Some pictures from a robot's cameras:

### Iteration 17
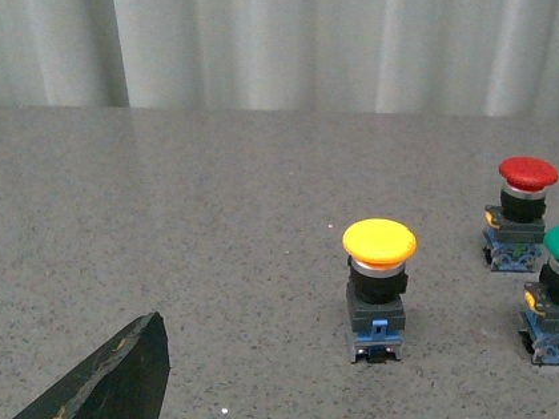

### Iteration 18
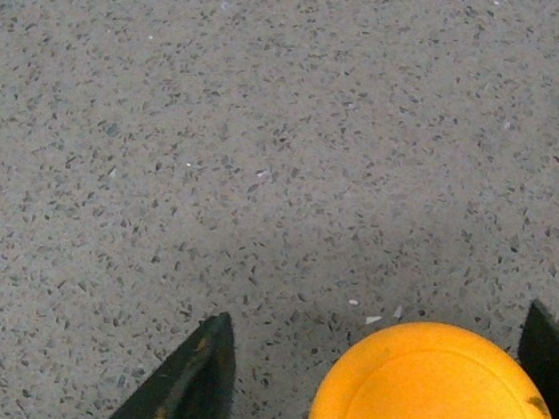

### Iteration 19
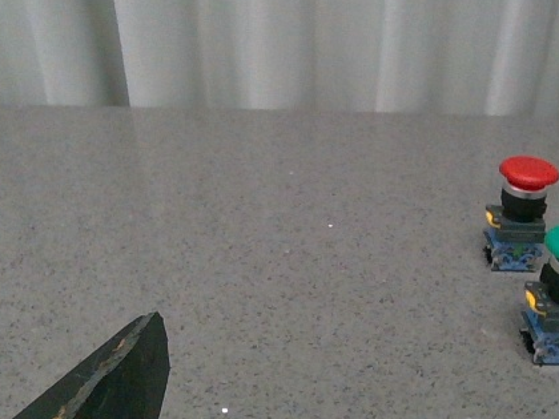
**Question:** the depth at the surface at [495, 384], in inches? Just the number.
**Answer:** 11.0

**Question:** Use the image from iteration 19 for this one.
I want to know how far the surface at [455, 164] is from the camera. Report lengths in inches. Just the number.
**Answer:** 21.2

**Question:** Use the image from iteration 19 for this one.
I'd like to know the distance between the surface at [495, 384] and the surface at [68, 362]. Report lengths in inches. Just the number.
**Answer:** 9.5

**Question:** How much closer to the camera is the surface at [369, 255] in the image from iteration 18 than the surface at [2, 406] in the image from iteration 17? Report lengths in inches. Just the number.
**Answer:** 4.6

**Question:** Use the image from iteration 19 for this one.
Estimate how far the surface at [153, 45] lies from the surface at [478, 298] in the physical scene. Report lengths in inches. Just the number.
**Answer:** 20.5

